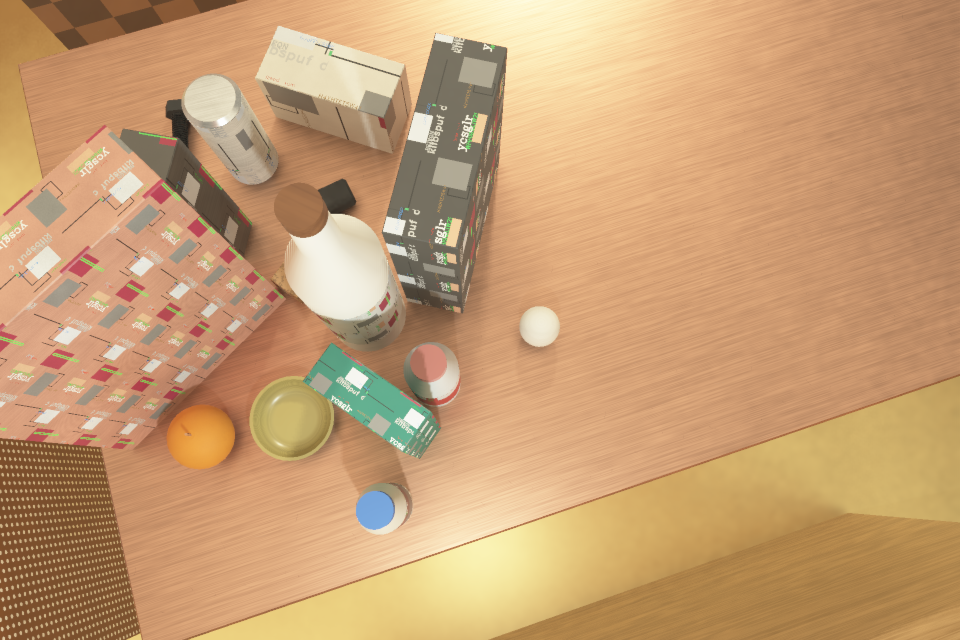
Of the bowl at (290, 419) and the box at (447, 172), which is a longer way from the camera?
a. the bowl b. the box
a.
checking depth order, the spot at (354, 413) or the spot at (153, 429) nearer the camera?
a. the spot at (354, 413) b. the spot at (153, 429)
a.
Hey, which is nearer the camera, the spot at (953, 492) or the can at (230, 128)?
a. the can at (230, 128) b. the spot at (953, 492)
a.
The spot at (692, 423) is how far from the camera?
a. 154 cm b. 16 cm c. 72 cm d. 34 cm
c.
